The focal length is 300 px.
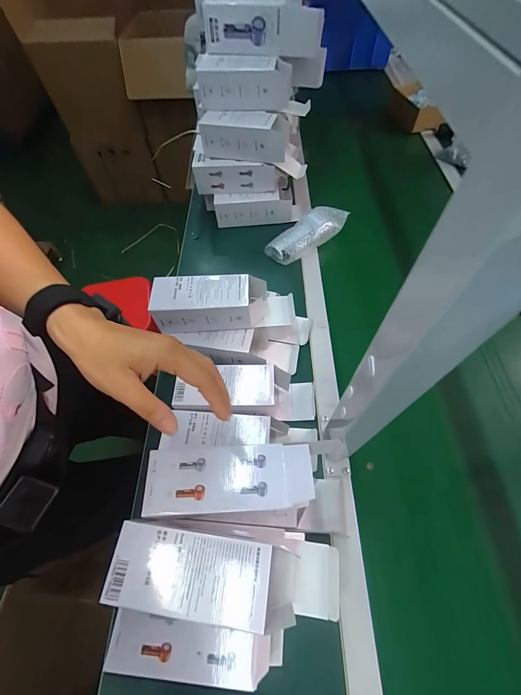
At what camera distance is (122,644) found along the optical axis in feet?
1.06

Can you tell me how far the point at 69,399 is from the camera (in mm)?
544

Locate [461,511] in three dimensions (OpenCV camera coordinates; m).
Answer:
(0.351, 0.286, 0.516)

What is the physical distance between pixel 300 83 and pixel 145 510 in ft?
3.01

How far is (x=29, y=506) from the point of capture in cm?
34.5

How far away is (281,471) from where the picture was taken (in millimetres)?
343

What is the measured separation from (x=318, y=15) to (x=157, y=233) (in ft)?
5.49

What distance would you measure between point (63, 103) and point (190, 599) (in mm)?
2111

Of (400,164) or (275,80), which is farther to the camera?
(400,164)

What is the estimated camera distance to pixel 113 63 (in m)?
1.29

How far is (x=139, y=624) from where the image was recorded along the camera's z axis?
1.095 feet

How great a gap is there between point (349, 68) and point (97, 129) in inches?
51.00

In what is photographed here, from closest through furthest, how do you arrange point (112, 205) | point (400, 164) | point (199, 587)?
point (199, 587), point (400, 164), point (112, 205)

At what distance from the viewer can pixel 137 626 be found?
0.33 m

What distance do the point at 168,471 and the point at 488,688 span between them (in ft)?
1.66

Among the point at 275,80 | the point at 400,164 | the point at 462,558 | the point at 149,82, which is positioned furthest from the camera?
the point at 149,82

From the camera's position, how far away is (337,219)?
69.9 centimetres

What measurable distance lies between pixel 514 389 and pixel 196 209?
0.86 meters

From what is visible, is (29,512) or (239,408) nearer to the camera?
(29,512)

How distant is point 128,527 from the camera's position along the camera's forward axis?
31.8cm

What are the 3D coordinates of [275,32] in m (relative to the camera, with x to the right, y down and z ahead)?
(0.030, -0.624, 0.585)

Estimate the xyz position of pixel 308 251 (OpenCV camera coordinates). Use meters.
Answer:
(0.118, -0.234, 0.721)

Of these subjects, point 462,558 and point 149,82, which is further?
point 149,82
